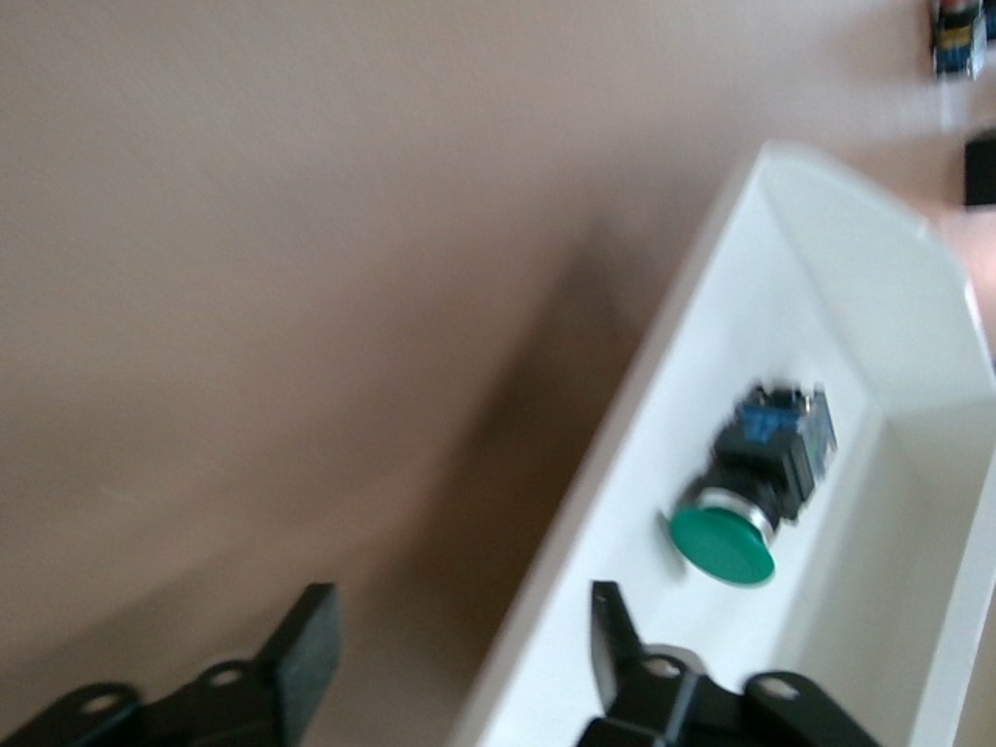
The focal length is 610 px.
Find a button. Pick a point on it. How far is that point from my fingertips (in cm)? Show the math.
Where the fingertips would meet: at (465, 608), depth ≈ 16.4 cm
Button: at (744, 497), depth ≈ 23.4 cm
Ahead = object depth − fingertip depth = 23.4 − 16.4 = 7.0 cm
Right of the fingertips ≈ 10.5 cm
Down from the fingertips ≈ -1.7 cm
Total distance = √(ahead² + right² + down²) = √(7.0² + 10.5² + (-1.7)²) = 12.7 cm
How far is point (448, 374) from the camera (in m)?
0.255
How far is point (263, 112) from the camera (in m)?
0.196
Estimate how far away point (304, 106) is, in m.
0.204
